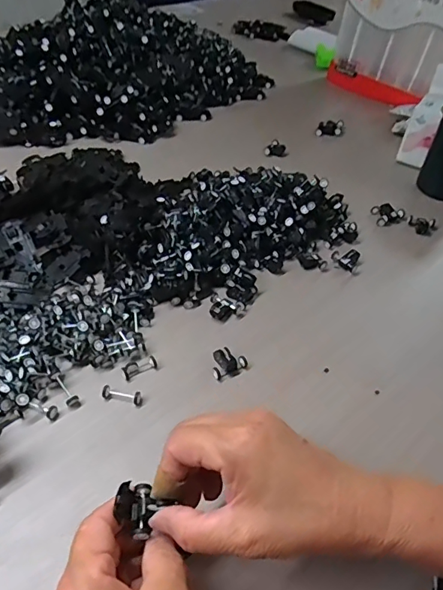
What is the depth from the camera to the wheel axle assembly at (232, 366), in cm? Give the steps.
Edges: (213, 367), (248, 366)
True span across the view ≈ 3.1 cm
Span in the image = sqrt((248 - 213)^2 + (367 - 366)^2) = 35 px
Focal length ≈ 470 px
Depth = focal length * true span / span in the image = 470 * 3.1 / 35 = 41.6 cm
